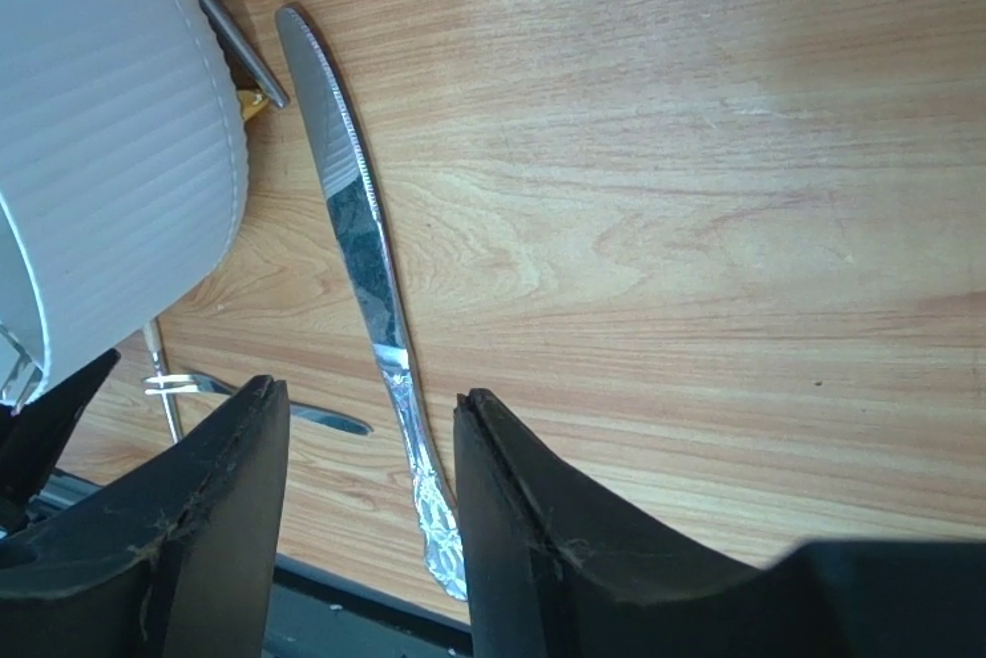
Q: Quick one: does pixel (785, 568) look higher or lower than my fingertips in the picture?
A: lower
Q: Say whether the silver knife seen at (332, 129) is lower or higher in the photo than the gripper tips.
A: higher
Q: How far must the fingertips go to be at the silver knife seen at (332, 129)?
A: 121 millimetres
